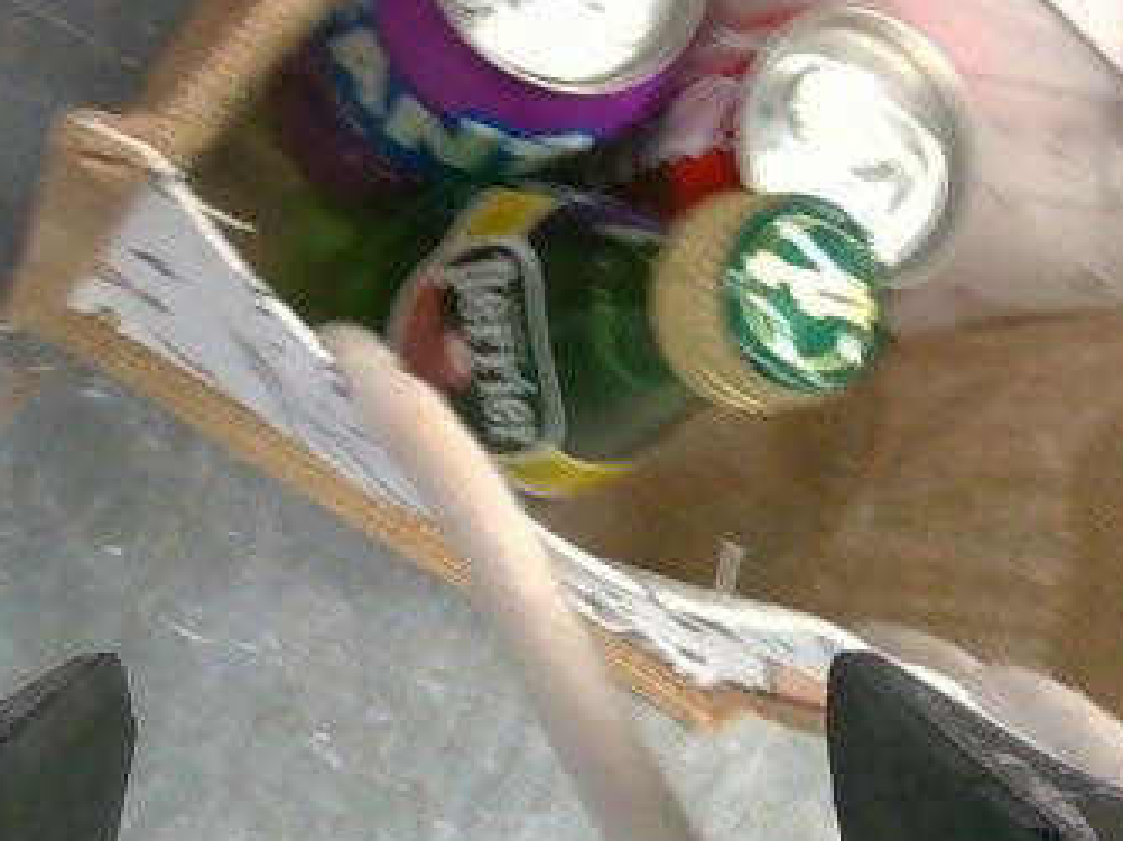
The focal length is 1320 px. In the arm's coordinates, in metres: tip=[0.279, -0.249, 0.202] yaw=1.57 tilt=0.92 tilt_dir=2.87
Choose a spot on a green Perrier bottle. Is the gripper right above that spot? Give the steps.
Green Perrier bottle: pixel (573, 321)
Going straight down, the gripper lands at: (232, 578)
Error right in the picture ≈ 0.032 m
Error up in the picture ≈ 0.046 m
Picture right, in the arm's axes = (cos(yaw), sin(yaw)) = (cos(1.57), sin(1.57)) = (0.001, 1.000)
Picture up, in the arm's axes = (-sin(yaw), cos(yaw)) = (-1.000, 0.001)
Move = error right * picture right + error up * picture up = 0.032 * (0.001, 1.000) + 0.046 * (-1.000, 0.001) = (-0.046, 0.032) m
Goal = tip + move = (0.279, -0.249) + (-0.046, 0.032) = (0.233, -0.217) m
Length of the move = sqrt((-0.046)^2 + 0.032^2) = 0.056 m
Lined up (within 0.02 m)? 0.056 >= 0.02, so no
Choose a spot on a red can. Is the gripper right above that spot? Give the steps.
Red can: pixel (842, 109)
Going straight down, the gripper lands at: (232, 578)
Error right in the picture ≈ 0.098 m
Error up in the picture ≈ 0.092 m
Picture right, in the arm's axes = (cos(yaw), sin(yaw)) = (cos(1.57), sin(1.57)) = (0.001, 1.000)
Picture up, in the arm's axes = (-sin(yaw), cos(yaw)) = (-1.000, 0.001)
Move = error right * picture right + error up * picture up = 0.098 * (0.001, 1.000) + 0.092 * (-1.000, 0.001) = (-0.092, 0.098) m
Goal = tip + move = (0.279, -0.249) + (-0.092, 0.098) = (0.187, -0.151) m
Length of the move = sqrt((-0.092)^2 + 0.098^2) = 0.134 m
Lined up (within 0.02 m)? 0.134 >= 0.02, so no
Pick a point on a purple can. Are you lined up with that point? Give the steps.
Purple can: pixel (532, 31)
Going straight down, the gripper lands at: (232, 578)
Error right in the picture ≈ 0.036 m
Error up in the picture ≈ 0.101 m
Picture right, in the arm's axes = (cos(yaw), sin(yaw)) = (cos(1.57), sin(1.57)) = (0.001, 1.000)
Picture up, in the arm's axes = (-sin(yaw), cos(yaw)) = (-1.000, 0.001)
Move = error right * picture right + error up * picture up = 0.036 * (0.001, 1.000) + 0.101 * (-1.000, 0.001) = (-0.101, 0.036) m
Goal = tip + move = (0.279, -0.249) + (-0.101, 0.036) = (0.178, -0.213) m
Length of the move = sqrt((-0.101)^2 + 0.036^2) = 0.107 m
Lined up (within 0.02 m)? 0.107 >= 0.02, so no
